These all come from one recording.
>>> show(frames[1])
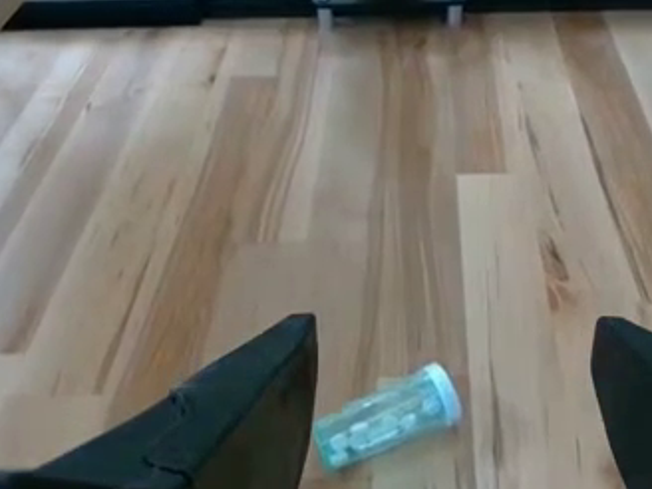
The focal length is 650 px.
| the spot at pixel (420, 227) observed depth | 0.367 m. |
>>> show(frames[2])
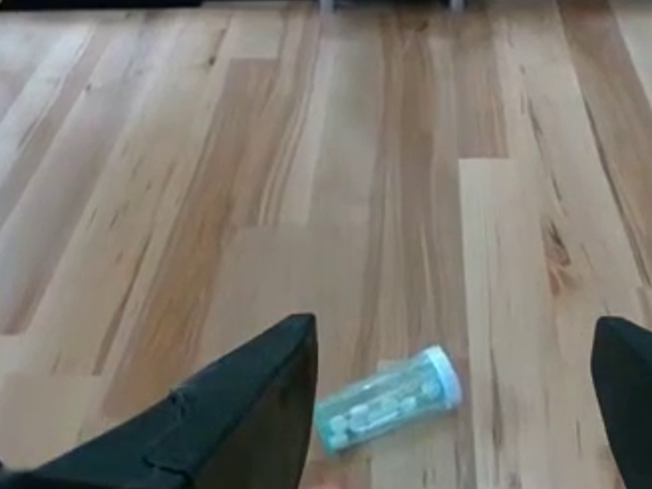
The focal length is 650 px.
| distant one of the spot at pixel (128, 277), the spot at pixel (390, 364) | The spot at pixel (128, 277). |
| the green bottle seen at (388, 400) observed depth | 0.274 m. |
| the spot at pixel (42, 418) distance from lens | 0.308 m. |
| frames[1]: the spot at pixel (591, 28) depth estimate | 0.490 m. |
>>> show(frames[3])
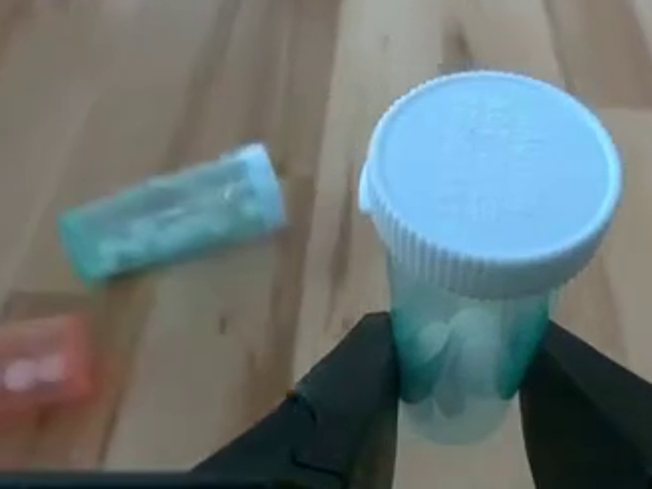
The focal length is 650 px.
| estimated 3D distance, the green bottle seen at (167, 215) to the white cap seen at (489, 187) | 0.149 m. |
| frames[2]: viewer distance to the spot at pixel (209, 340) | 0.324 m. |
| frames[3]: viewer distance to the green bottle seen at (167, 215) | 0.197 m. |
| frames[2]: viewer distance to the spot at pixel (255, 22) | 0.520 m. |
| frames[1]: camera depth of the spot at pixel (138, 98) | 0.485 m. |
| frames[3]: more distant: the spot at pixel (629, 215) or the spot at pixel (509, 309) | The spot at pixel (629, 215). |
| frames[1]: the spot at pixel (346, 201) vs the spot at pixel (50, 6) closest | The spot at pixel (346, 201). |
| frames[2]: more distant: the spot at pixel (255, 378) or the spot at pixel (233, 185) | The spot at pixel (233, 185). |
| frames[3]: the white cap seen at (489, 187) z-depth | 0.062 m. |
